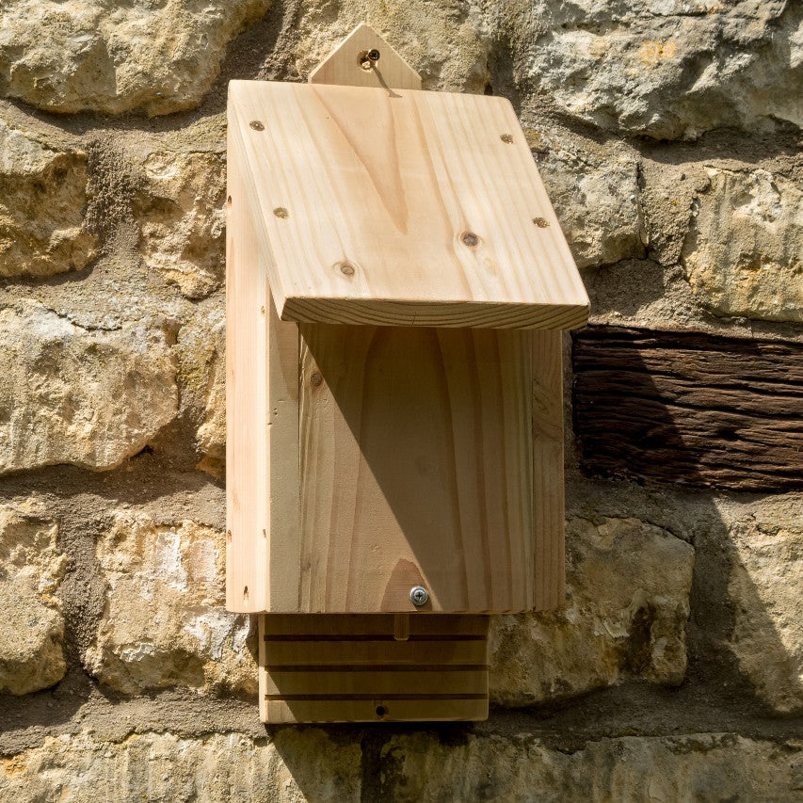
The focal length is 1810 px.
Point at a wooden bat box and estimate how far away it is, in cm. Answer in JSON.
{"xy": [387, 388], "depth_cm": 92.5}
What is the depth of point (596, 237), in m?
1.08
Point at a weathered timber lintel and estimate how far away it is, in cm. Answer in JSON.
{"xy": [689, 408], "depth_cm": 107.0}
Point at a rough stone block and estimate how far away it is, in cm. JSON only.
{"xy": [602, 618], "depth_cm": 104.3}
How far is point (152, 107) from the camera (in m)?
1.06
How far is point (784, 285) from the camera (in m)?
1.09
